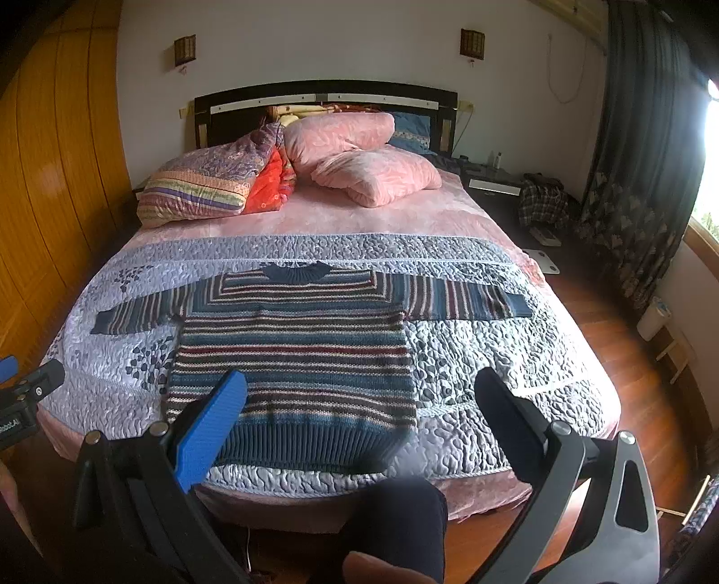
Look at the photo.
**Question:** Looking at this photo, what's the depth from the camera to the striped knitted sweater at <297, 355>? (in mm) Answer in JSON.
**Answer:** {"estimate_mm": 526}

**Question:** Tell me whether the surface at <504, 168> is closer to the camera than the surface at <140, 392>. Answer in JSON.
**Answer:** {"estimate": false}

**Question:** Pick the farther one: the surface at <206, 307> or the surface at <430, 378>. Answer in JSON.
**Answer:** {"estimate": "surface at <206, 307>"}

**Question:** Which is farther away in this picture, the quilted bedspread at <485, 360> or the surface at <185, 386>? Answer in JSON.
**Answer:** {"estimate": "quilted bedspread at <485, 360>"}

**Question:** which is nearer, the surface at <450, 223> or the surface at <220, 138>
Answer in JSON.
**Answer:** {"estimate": "surface at <450, 223>"}

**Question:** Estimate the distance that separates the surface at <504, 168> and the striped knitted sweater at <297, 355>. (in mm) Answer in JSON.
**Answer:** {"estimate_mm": 2192}

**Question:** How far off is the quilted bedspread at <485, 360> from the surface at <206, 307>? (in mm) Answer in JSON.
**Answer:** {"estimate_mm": 648}

